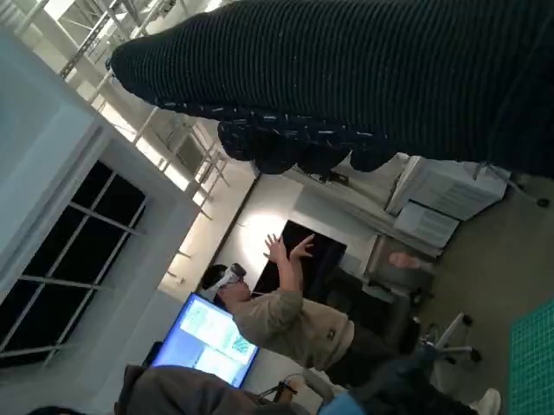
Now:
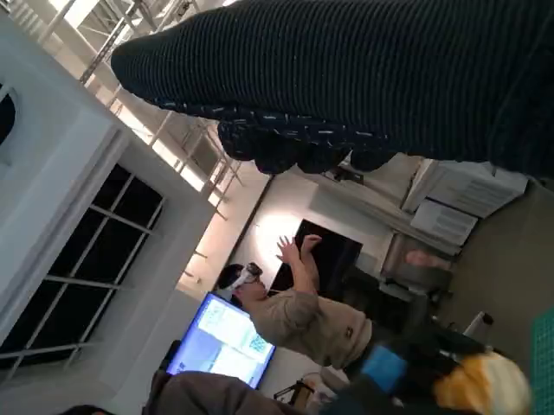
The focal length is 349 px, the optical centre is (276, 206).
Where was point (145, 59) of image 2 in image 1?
on the gripper
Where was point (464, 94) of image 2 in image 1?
on the gripper
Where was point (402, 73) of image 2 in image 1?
on the gripper
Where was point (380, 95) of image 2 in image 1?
on the gripper
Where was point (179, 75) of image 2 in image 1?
on the gripper
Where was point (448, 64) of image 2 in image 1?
on the gripper
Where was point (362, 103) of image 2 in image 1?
on the gripper
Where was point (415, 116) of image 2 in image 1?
on the gripper
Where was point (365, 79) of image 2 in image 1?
on the gripper
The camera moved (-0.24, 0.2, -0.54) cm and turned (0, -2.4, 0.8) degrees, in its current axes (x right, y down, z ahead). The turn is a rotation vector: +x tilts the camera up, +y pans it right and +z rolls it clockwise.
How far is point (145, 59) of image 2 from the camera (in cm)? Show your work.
In image 1: it moves with the camera, so can't triangulate
Depth: about 8.1 cm
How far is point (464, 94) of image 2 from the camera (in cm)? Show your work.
In image 1: it moves with the camera, so can't triangulate
Depth: about 5.9 cm
